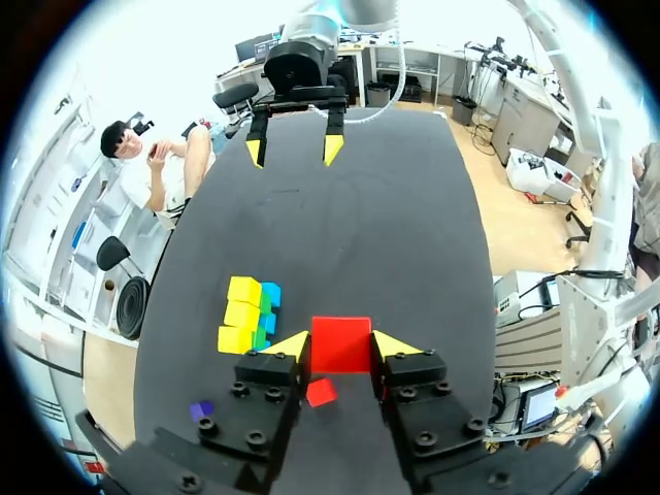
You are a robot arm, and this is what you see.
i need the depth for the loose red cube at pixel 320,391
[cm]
22.8 cm, roughly.
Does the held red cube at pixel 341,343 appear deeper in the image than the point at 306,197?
nope
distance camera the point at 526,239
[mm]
1067 mm from the camera.
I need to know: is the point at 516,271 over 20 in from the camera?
yep
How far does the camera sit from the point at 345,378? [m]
0.258 m or so.
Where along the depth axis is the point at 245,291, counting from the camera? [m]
Depth: 0.237 m.
